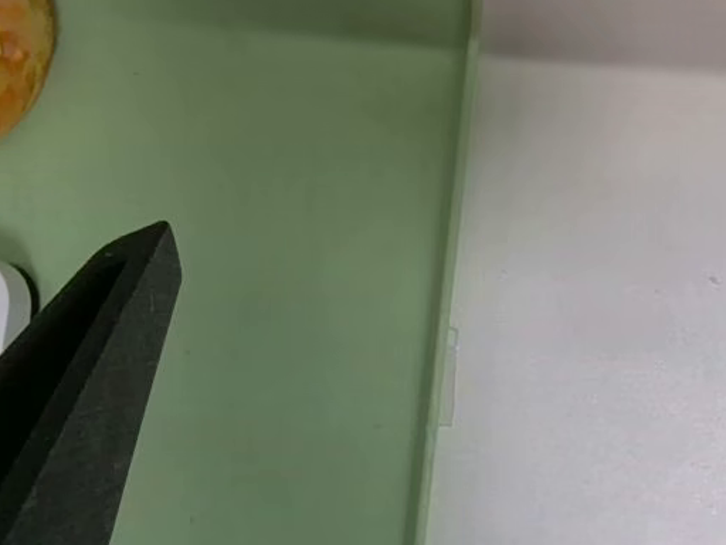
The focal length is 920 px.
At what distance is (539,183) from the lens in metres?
0.279

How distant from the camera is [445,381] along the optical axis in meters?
0.283

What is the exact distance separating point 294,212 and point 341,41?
54 millimetres

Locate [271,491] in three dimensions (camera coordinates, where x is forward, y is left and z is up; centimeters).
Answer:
(29.0, 2.8, -6.9)

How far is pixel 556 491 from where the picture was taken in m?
0.279

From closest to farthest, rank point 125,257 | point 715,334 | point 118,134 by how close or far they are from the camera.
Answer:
1. point 125,257
2. point 715,334
3. point 118,134

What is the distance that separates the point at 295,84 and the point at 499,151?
0.066 meters

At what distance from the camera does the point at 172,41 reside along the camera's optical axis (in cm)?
29.2

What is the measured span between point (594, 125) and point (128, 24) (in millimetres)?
147

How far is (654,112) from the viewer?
27.4cm

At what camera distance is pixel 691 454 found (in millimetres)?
273

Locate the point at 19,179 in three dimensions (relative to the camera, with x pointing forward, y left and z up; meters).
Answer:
(0.300, 0.107, 0.029)

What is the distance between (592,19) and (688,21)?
2.9 cm

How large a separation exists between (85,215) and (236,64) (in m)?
0.067

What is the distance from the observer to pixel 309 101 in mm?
287

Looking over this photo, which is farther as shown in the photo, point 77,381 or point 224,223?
point 224,223

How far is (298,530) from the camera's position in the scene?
0.948 ft

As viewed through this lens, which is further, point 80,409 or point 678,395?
point 678,395

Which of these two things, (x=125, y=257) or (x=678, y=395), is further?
(x=678, y=395)

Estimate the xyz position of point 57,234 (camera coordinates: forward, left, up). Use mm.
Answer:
(299, 95, 12)

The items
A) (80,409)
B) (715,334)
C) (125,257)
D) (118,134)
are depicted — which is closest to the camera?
(80,409)

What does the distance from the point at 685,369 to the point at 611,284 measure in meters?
0.035

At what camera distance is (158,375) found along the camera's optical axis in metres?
0.295
